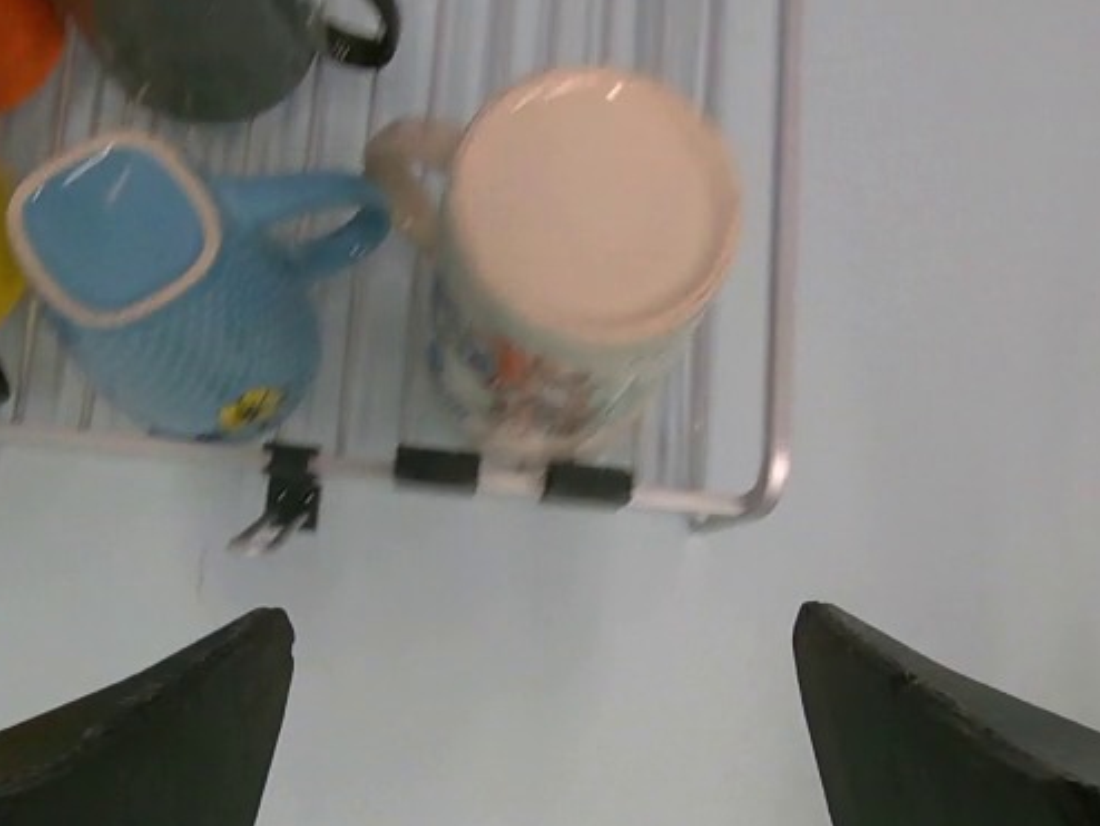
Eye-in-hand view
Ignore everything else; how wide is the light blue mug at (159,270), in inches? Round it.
4 in
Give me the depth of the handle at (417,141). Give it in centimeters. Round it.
28 cm
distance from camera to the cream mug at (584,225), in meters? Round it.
0.22 m
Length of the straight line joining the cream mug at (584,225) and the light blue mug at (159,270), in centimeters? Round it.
12 cm
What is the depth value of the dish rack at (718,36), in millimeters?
420 mm
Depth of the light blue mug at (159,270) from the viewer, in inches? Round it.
9 in
